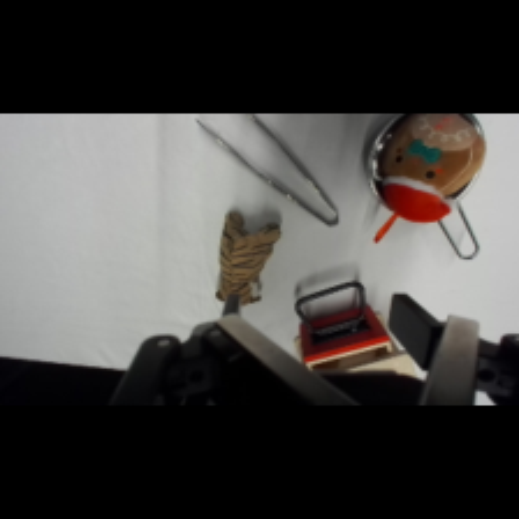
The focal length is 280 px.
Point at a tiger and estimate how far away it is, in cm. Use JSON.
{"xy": [246, 260], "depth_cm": 37.7}
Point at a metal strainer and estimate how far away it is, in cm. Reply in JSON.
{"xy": [464, 237], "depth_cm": 42.3}
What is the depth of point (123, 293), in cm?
48.1
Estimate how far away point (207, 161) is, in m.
0.401
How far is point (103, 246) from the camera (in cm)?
45.3
